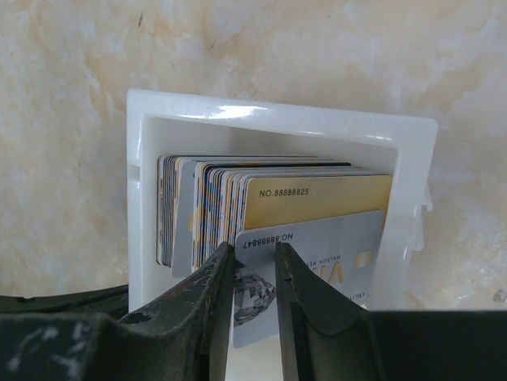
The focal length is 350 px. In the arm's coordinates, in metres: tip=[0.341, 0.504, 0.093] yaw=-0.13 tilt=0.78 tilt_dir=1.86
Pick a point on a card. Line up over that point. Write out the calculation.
Card: pixel (335, 243)
Where the gripper would land: (256, 247)
Error right in the image ≈ 0.029 m
Error up in the image ≈ -0.001 m
Image right, in the arm's axes = (cos(yaw), sin(yaw)) = (cos(-0.13), sin(-0.13)) = (0.992, -0.130)
Image up, in the arm's axes = (-sin(yaw), cos(yaw)) = (0.130, 0.992)
Move = error right × image right + error up × image up = 0.029 × (0.992, -0.130) + (-0.001) × (0.130, 0.992) = (0.029, -0.005) m
New position = tip + move = (0.341, 0.504) + (0.029, -0.005) = (0.370, 0.499) m
Distance to move = √(0.029² + (-0.005)²) = 0.029 m
Lined up to begin with (within 0.02 m)? 0.029 ≥ 0.02, so no
